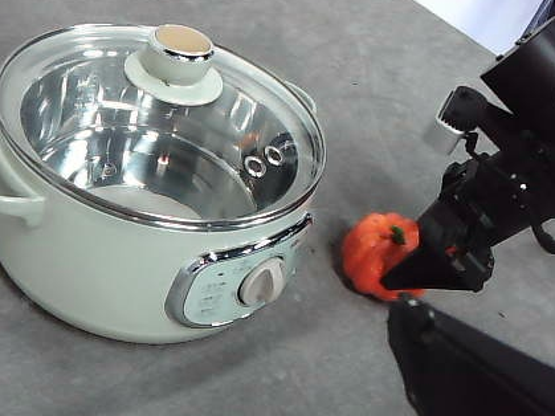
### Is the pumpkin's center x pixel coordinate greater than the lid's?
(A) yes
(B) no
A

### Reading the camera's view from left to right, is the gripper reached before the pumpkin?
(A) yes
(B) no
A

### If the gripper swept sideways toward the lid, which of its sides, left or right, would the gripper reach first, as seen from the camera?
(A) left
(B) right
B

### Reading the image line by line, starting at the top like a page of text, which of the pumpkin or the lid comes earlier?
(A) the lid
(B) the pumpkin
A

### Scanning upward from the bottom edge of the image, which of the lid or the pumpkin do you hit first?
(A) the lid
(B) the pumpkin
B

